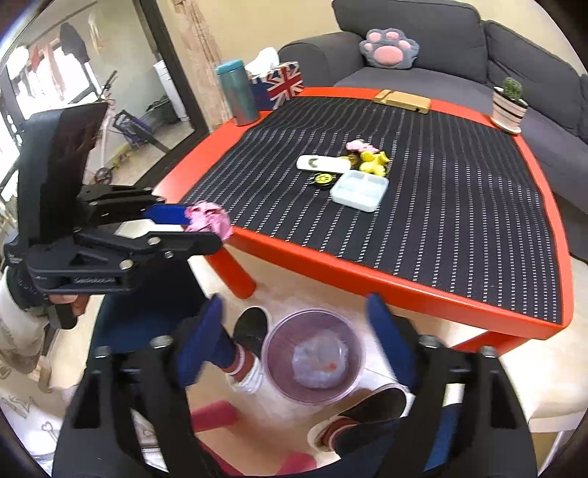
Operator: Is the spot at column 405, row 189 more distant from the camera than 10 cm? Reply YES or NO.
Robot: YES
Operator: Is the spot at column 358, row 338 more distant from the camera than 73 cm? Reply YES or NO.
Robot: NO
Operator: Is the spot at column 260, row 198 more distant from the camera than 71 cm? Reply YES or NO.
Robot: NO
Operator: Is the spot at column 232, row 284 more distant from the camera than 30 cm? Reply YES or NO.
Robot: YES
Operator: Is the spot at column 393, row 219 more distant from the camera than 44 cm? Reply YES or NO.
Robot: NO
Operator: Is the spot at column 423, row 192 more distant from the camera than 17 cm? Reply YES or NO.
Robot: YES
